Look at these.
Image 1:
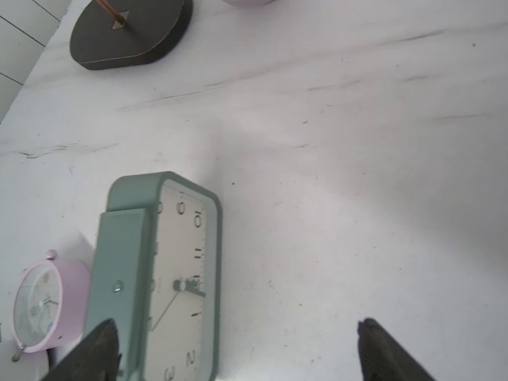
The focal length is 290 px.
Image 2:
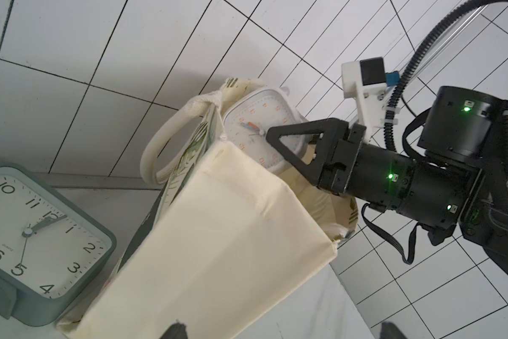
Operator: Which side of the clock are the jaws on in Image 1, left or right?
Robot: right
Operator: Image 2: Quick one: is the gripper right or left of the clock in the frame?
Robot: right
